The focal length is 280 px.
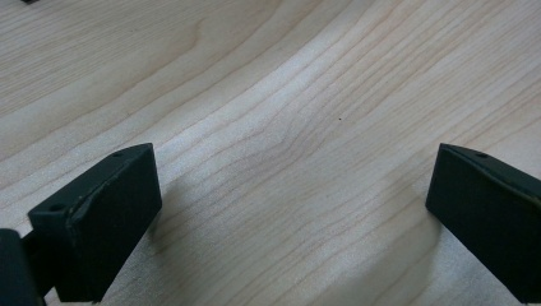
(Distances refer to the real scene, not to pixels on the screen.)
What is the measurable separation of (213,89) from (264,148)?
0.148 feet

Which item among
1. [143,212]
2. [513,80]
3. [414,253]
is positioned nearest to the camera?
[143,212]

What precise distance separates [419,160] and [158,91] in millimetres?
139

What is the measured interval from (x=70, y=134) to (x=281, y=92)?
109 millimetres

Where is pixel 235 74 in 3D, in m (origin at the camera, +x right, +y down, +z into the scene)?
(-0.020, -0.044, 0.156)

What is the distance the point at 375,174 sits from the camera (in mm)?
131

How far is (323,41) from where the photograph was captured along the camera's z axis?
0.549ft

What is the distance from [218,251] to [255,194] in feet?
0.10

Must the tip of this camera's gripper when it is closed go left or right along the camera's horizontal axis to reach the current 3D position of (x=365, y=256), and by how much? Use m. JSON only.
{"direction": "right", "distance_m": 0.030}

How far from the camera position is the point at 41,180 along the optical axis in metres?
0.13

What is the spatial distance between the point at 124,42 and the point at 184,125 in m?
0.07

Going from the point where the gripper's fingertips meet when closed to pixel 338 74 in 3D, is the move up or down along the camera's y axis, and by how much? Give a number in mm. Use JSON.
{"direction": "up", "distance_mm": 52}

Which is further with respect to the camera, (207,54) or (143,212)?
(207,54)

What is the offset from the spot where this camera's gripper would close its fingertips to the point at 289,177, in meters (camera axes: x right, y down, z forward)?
(-0.001, 0.004, 0.016)

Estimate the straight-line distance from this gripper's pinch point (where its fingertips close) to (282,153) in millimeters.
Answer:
23

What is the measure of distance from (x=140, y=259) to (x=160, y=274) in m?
0.01

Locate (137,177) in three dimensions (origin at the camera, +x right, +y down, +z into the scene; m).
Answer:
(-0.036, 0.007, 0.075)

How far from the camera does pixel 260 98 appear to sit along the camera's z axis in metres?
0.15

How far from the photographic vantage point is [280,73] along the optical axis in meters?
0.16

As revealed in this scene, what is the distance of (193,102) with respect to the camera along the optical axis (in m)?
0.15

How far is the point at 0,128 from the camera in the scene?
0.14m

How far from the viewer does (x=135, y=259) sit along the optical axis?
10.1 cm

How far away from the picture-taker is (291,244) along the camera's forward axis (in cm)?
11.8

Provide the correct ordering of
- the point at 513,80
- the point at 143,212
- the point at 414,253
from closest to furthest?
1. the point at 143,212
2. the point at 414,253
3. the point at 513,80

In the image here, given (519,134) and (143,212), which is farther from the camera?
(519,134)

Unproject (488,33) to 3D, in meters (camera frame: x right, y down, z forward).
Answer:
(0.137, -0.075, 0.173)

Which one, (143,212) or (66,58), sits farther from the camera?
(66,58)
